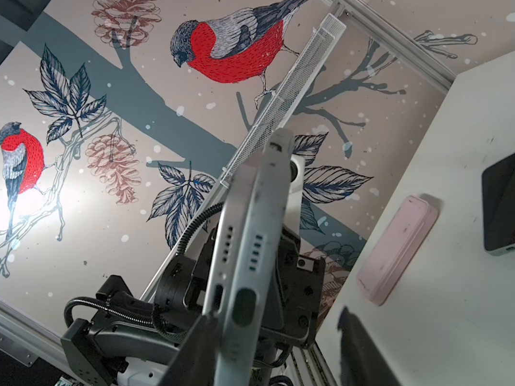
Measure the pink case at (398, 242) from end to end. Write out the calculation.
Physical size ≈ 20.0 cm
Endpoints: (365, 296), (425, 201)
Size in the image = √((425 - 365)² + (296 - 201)²) = 112 px
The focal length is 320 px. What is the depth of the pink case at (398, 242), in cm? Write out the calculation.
Depth = focal length × physical size / size in the image = 320 × 20.0 / 112 = 57.1 cm
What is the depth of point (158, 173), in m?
0.797
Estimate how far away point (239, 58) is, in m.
0.838
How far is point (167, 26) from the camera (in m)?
0.819
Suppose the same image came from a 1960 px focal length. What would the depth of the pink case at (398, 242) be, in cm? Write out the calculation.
Depth = focal length × physical size / size in the image = 1960 × 20.0 / 112 = 350.0 cm
